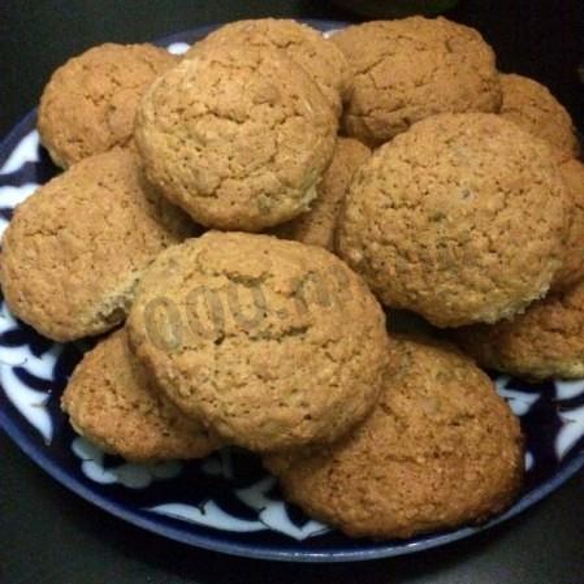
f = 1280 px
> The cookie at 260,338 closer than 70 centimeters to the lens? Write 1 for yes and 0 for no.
1
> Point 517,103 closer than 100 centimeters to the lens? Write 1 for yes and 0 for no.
1
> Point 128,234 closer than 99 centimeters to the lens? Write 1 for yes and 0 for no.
1
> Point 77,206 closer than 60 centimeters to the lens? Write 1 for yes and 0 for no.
1
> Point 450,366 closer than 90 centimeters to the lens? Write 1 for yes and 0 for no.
1
